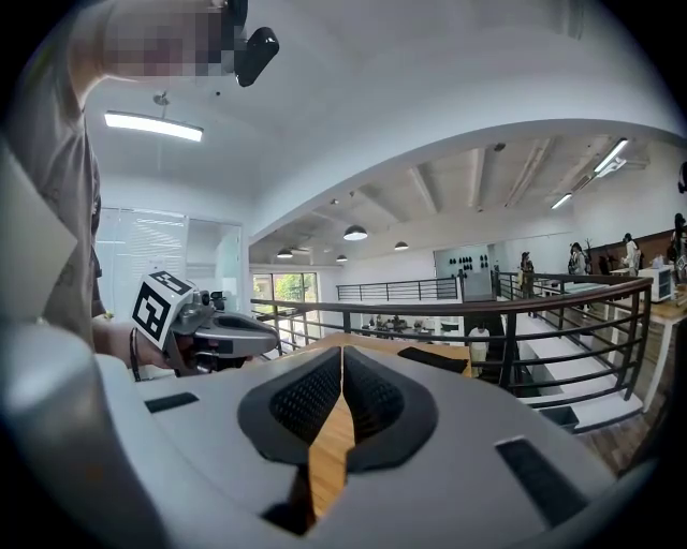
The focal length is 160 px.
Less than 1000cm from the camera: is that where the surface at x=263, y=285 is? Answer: yes
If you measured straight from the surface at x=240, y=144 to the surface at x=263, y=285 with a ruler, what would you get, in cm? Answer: Straight line: 521.4cm.
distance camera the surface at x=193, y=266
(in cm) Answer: 225.7cm or so.
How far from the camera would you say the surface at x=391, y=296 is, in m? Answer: Somewhere near 6.581m.
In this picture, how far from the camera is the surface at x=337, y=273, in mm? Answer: 7887mm from the camera.
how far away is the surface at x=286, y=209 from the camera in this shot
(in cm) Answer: Depth: 194.5cm.
